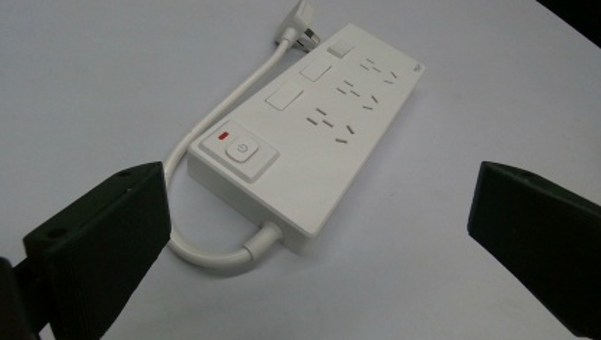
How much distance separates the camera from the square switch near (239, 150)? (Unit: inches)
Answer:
6.9
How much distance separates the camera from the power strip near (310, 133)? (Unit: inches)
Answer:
7.9
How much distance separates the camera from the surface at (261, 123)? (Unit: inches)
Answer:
7.7
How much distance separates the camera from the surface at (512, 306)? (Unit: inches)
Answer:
7.6
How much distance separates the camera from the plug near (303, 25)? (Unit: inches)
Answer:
10.5
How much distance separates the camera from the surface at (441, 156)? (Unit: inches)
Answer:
9.9
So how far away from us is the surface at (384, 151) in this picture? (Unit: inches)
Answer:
9.4
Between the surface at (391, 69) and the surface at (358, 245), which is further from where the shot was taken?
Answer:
surface at (391, 69)
